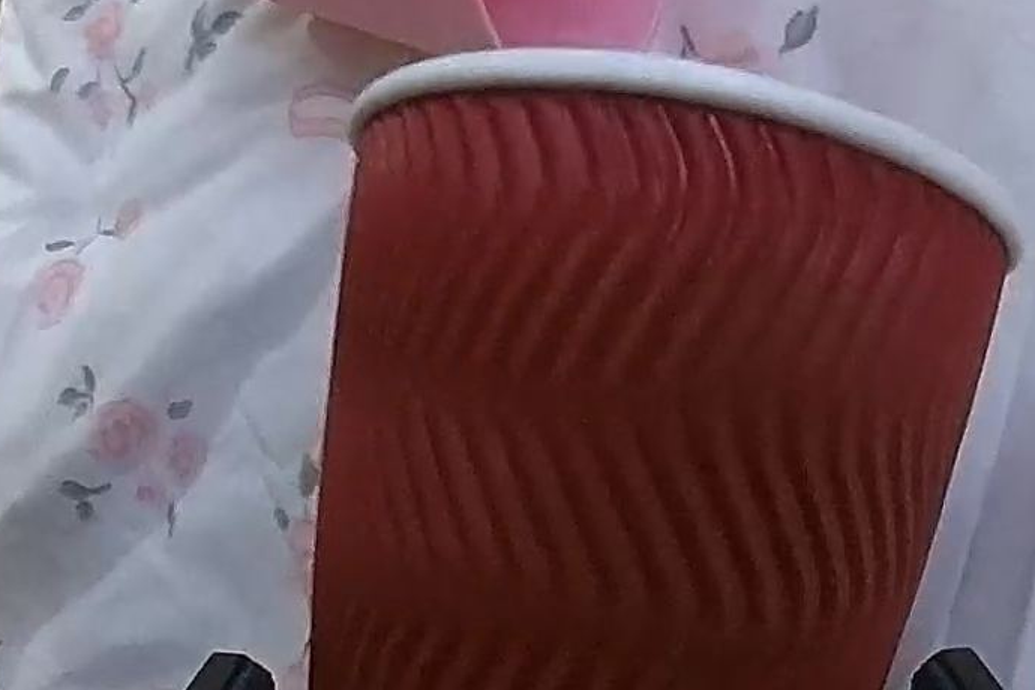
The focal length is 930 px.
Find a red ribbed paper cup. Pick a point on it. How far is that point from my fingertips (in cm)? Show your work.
Where the fingertips would meet: at (599, 670), depth ≈ 12.9 cm
Red ribbed paper cup: at (666, 321), depth ≈ 8.0 cm
Forward = object depth - fingertip depth = 8.0 - 12.9 = -4.9 cm
Right of the fingertips ≈ 0.5 cm
Down from the fingertips ≈ -4.5 cm
Total distance = √(forward² + right² + down²) = √((-4.9)² + 0.5² + (-4.5)²) = 6.7 cm
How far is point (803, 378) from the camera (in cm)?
8.1
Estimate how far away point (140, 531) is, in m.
0.207
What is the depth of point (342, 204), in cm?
18.6
